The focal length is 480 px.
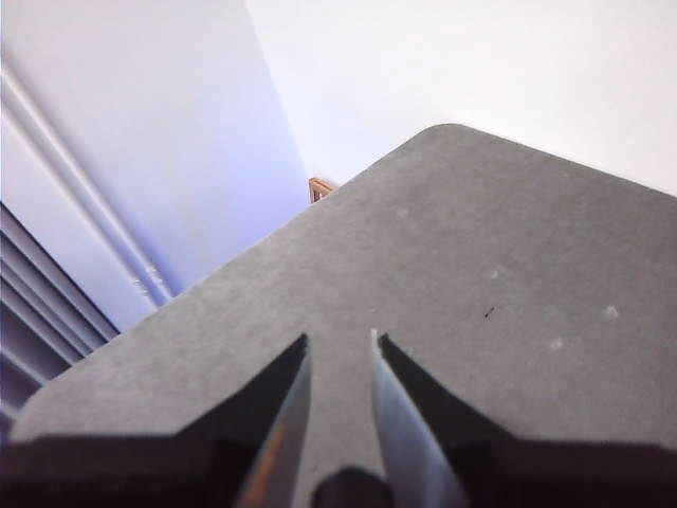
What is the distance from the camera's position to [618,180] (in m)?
0.606

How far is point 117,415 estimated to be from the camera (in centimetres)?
54.2

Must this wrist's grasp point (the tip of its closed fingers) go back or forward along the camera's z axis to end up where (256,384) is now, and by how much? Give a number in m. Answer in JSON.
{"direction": "back", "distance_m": 0.038}

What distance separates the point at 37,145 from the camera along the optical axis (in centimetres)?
103.6

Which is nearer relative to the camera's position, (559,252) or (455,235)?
(559,252)

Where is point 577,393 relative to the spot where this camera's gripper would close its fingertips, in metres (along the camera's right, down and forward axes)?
(0.208, 0.101, 0.299)

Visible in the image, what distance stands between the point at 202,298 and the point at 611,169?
1.869 feet

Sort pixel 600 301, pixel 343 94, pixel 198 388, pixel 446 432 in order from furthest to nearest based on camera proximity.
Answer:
1. pixel 343 94
2. pixel 198 388
3. pixel 600 301
4. pixel 446 432

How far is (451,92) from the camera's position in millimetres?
761

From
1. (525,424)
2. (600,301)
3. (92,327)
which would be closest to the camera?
(525,424)

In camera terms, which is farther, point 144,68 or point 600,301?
point 144,68

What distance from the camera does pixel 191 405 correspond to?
526 millimetres

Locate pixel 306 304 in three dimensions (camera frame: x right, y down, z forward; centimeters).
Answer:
(-5.1, 6.4, 59.0)

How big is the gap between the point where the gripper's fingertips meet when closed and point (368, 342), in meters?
0.402

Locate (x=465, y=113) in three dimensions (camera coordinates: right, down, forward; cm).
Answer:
(19.0, -22.2, 76.4)

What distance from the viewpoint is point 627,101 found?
562 mm

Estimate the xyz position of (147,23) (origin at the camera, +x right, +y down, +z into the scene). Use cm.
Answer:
(-42.4, -48.7, 102.0)

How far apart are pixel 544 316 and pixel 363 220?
278mm

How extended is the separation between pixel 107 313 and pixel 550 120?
3.975 feet

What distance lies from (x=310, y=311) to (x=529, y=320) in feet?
0.815

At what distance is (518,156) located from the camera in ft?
2.258

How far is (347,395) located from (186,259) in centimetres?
101.8

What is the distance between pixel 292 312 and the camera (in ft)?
1.921

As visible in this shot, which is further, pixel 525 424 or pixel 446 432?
pixel 525 424

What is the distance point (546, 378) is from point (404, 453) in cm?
40.0

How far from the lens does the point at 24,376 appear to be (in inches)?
49.38

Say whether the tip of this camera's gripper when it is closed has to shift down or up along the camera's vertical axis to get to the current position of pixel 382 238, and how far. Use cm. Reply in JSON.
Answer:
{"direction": "up", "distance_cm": 4.4}
